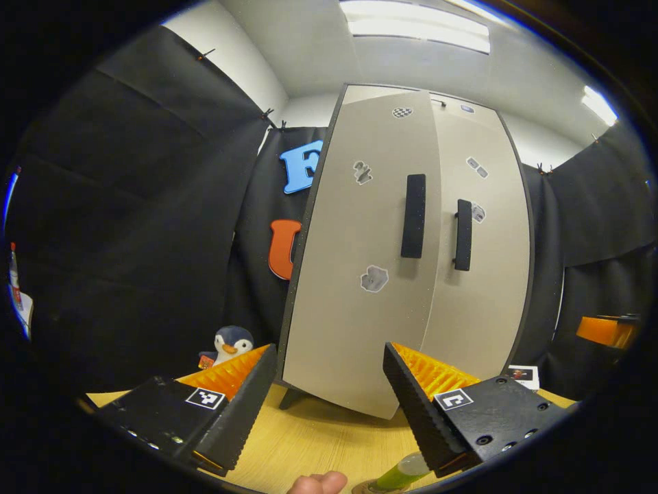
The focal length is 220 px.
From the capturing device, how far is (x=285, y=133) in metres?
1.123

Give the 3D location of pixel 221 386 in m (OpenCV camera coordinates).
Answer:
(-0.055, 0.080, 0.080)

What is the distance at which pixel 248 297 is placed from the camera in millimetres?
952

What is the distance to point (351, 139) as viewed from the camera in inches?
17.58

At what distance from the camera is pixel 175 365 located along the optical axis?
0.581 m

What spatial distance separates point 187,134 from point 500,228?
1.015m

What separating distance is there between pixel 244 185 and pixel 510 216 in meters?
1.068

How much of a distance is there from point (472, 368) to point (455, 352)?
67mm

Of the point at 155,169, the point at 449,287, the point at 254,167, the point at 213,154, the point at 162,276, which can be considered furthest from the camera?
the point at 254,167

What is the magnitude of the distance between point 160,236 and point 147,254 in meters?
0.085

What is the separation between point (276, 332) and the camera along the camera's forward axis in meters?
0.901

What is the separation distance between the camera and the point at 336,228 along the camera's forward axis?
1.335 feet

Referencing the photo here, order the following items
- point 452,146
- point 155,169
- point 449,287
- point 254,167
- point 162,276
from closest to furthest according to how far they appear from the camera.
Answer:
1. point 449,287
2. point 452,146
3. point 155,169
4. point 162,276
5. point 254,167

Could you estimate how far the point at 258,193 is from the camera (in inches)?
40.08

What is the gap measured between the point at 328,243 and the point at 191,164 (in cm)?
67.7

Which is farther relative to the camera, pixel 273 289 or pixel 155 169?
pixel 273 289

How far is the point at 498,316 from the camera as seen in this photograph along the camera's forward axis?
1.028ft

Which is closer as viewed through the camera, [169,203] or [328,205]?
[328,205]

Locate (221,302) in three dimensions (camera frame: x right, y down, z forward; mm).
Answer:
(-500, 291, 895)

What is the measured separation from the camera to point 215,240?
2.792 ft

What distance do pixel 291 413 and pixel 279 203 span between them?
0.963m

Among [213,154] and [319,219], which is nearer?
[319,219]

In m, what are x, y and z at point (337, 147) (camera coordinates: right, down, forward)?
(0.019, -0.262, 0.462)
